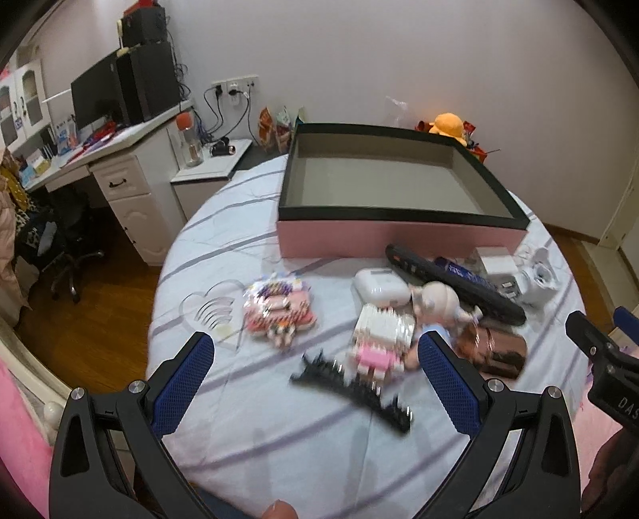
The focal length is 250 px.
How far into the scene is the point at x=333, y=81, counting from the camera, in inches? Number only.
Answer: 35.7
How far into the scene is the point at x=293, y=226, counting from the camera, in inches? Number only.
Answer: 8.4
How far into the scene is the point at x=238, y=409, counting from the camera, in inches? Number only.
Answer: 5.7
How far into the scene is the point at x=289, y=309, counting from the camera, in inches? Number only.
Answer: 7.1
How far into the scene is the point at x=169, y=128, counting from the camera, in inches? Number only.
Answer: 33.0
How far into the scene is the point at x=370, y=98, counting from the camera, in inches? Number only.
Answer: 37.3
